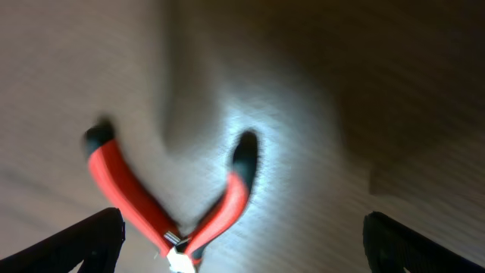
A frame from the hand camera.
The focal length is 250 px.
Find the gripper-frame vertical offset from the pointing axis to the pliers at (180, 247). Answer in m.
The gripper should go 0.05 m down.
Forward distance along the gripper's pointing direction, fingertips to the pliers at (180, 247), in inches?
The pliers at (180, 247): 1 in.
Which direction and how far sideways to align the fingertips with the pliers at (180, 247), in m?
Should be 0.04 m left.
